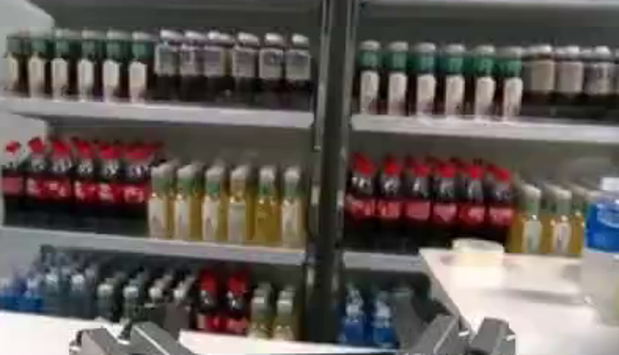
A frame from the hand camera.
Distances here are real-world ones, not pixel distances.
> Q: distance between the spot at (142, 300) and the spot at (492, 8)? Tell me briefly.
Looks like 1.24 m.
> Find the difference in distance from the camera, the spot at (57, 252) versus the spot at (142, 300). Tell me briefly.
Approximately 0.24 m.
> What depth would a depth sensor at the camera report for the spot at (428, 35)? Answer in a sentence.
That's 1.58 m.
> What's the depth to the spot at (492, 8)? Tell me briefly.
Close to 1.43 m.
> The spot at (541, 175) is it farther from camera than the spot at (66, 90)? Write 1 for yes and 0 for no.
1
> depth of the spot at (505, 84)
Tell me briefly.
Somewhere near 1.38 m.
